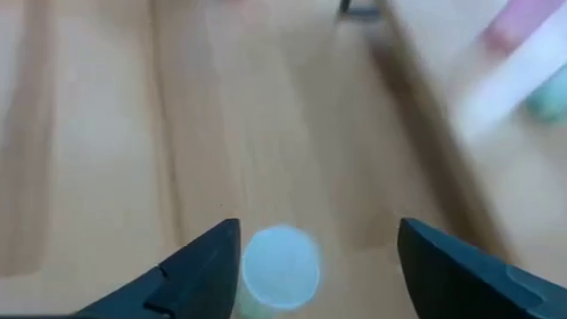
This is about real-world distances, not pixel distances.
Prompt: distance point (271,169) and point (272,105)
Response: 41 millimeters

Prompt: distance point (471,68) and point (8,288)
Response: 235 millimeters

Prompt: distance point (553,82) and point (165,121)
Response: 203 millimeters

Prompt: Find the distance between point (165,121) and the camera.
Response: 195 millimeters

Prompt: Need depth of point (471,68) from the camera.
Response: 194 millimeters

